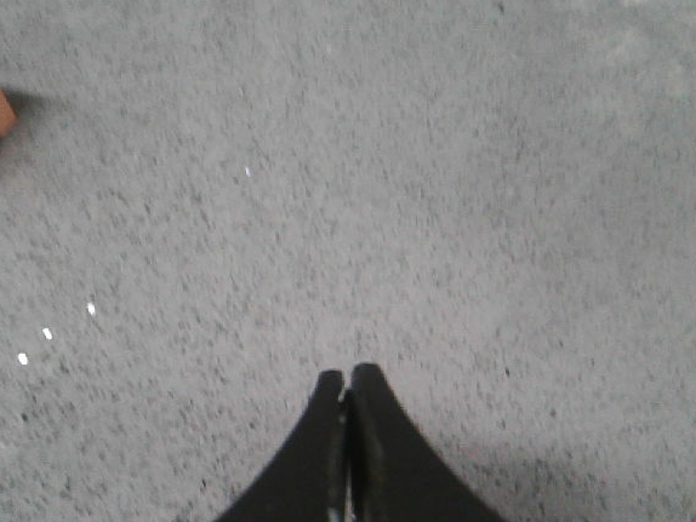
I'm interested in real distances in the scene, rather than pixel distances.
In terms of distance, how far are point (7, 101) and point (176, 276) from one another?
6.18 inches

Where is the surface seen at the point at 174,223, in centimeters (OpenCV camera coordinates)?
(-9.2, -2.0, 31.6)

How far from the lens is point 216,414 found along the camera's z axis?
267mm

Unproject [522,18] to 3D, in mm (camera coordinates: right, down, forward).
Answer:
(126, -176, 432)

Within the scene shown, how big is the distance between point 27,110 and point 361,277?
217 mm

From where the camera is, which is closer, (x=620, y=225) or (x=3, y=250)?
(x=3, y=250)

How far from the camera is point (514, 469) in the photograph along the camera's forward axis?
267 millimetres

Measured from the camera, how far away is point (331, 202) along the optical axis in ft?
1.091

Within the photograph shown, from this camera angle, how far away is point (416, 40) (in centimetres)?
41.0

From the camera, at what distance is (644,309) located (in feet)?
1.035

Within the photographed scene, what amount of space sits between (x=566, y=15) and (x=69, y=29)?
345 millimetres

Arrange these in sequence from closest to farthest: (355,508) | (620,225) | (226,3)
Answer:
1. (355,508)
2. (620,225)
3. (226,3)

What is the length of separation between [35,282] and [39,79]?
14.1 cm

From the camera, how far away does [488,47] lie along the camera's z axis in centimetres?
41.3

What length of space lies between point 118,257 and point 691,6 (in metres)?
0.453

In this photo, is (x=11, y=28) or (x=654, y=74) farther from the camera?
(x=654, y=74)

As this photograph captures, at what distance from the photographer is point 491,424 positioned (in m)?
0.276

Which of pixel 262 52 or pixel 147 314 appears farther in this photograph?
pixel 262 52

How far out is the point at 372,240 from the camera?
1.056ft

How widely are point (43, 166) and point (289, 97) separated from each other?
0.146 metres

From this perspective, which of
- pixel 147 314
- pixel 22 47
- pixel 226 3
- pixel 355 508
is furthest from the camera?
pixel 226 3

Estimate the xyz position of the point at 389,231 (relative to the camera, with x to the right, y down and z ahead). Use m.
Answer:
(0.023, -0.016, 0.326)

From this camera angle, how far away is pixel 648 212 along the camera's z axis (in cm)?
34.9
